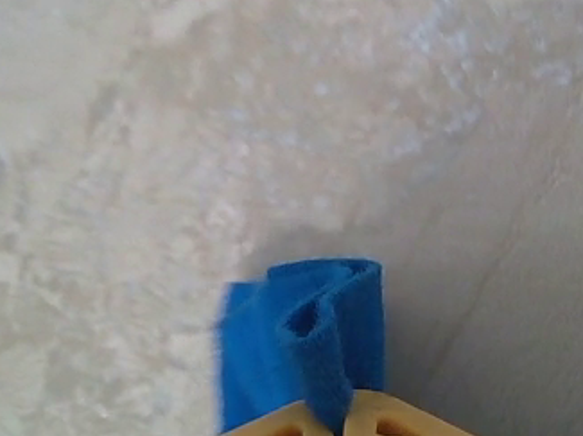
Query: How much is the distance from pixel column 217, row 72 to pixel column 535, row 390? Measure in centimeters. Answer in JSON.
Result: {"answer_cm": 14.1}
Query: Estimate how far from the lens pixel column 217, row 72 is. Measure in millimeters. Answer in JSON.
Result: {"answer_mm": 238}
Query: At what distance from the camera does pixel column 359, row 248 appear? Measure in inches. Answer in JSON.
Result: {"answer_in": 8.2}
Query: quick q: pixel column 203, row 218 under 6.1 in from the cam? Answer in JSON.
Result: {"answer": false}
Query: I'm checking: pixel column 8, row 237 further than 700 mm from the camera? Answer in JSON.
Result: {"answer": false}
